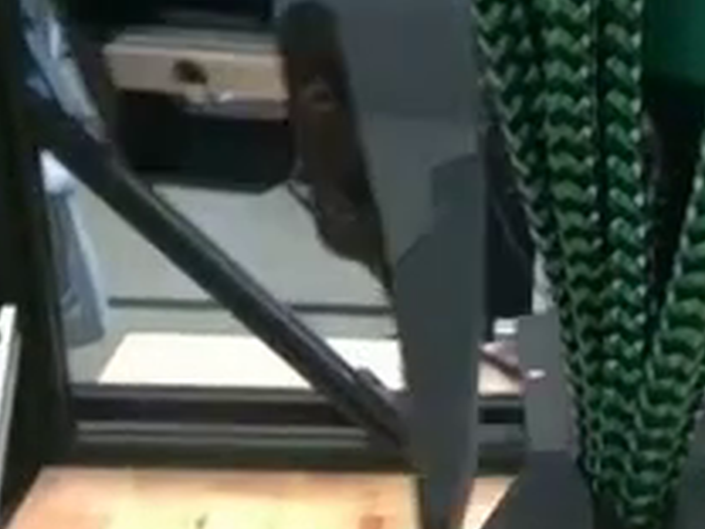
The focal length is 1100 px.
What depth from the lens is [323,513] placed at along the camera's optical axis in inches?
25.27

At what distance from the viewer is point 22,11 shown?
0.598m

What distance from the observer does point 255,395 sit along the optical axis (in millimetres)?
737

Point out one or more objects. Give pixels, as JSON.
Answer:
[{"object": "green braided cable", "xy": [682, 100]}]

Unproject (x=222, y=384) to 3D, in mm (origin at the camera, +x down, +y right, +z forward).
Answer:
(82, -84, 752)

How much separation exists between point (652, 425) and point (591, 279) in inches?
0.54

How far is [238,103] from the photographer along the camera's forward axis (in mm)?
205

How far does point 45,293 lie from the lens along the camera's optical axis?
2.154 ft

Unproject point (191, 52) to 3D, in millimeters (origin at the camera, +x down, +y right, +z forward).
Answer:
(-35, -26, 191)

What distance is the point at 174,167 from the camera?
0.212 meters

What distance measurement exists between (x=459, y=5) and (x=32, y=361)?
0.562 metres

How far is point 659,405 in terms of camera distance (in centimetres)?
8.7

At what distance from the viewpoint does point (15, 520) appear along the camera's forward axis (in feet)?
2.119

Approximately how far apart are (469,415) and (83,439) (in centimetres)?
59.8
